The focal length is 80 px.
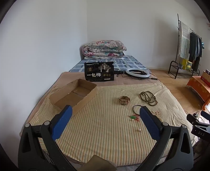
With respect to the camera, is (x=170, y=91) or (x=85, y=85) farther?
(x=170, y=91)

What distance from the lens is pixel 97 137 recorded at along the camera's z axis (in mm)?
262

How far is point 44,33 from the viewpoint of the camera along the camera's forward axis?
1.269 feet

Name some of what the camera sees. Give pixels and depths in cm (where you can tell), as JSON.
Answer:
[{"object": "small earring", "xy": [139, 130], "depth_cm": 27.7}, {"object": "gold watch", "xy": [124, 100], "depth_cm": 45.0}, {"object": "dark bead necklace", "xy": [149, 98]}, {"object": "thin metal bangle", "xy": [135, 109]}, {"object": "black snack bag", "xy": [99, 71], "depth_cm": 63.0}, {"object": "folded quilt", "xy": [104, 50], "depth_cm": 127.5}]

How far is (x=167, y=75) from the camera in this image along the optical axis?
1.56m

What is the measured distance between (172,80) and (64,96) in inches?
77.28

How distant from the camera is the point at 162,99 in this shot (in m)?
0.43

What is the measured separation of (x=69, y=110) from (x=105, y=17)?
6.221 ft

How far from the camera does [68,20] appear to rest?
0.68 meters

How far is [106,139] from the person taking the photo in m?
0.26

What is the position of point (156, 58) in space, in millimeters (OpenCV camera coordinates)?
(1321, -625, 1737)

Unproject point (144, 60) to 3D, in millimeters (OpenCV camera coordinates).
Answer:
(987, -549, 1799)

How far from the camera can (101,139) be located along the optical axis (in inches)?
10.10

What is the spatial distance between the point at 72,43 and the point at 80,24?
1.618 feet

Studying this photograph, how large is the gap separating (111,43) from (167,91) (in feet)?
3.50

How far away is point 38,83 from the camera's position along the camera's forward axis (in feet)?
1.39

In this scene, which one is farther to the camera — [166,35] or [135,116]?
[166,35]

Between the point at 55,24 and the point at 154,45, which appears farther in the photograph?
the point at 154,45
